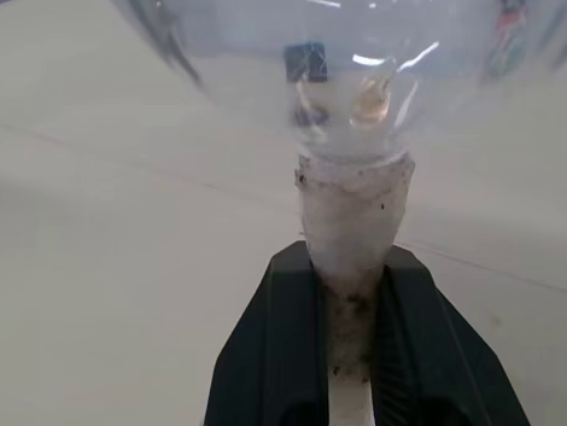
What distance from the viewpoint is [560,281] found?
0.580 feet

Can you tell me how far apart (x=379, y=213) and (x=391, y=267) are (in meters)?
0.013

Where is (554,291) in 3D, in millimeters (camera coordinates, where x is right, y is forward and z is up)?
(100, 173, -29)

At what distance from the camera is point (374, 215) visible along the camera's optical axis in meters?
0.070

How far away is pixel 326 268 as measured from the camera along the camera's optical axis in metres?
0.075

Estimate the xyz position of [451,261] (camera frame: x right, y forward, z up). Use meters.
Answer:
(0.068, 0.189, -0.019)

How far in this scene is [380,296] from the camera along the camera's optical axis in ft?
0.256

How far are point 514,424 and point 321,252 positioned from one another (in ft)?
0.113

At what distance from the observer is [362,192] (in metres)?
0.067

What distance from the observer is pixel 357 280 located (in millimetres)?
76

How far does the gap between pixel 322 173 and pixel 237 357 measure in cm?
2.8

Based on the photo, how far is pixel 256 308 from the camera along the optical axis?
0.071 meters

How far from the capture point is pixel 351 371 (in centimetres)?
8.3

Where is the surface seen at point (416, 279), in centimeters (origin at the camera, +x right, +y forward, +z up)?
(2.2, 7.7, -1.1)

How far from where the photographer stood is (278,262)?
0.261ft
